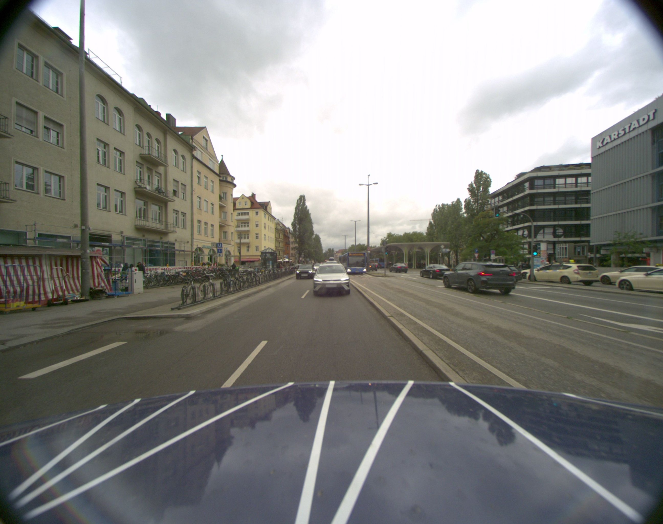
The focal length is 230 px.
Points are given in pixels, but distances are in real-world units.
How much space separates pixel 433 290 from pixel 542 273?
1280 centimetres

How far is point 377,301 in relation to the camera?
9420 millimetres

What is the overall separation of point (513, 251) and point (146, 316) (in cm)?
3947

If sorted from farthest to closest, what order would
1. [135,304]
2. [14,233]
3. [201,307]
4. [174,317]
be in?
[14,233], [135,304], [201,307], [174,317]

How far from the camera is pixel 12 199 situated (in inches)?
581

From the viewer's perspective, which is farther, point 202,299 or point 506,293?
point 202,299

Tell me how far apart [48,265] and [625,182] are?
55141 mm

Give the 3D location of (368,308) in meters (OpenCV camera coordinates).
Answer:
(1.28, 1.59, 8.41)

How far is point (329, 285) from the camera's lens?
36.7 ft

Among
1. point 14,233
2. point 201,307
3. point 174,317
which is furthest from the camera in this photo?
point 14,233

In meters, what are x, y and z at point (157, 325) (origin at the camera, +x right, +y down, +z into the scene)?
(-5.02, 1.75, 6.68)

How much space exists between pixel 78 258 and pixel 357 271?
81.8ft

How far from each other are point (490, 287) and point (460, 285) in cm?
251

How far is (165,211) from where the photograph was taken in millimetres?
28707

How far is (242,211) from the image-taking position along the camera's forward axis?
6944cm

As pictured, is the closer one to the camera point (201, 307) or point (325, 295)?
point (201, 307)

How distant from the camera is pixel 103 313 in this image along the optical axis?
799 cm

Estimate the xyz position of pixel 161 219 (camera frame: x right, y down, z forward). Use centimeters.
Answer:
(-2087, -550, 2829)

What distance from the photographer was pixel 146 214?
2611cm

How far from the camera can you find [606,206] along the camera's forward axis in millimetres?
33368

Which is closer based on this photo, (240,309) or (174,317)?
(174,317)

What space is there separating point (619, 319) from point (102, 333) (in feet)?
48.0

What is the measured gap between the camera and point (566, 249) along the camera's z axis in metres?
34.9
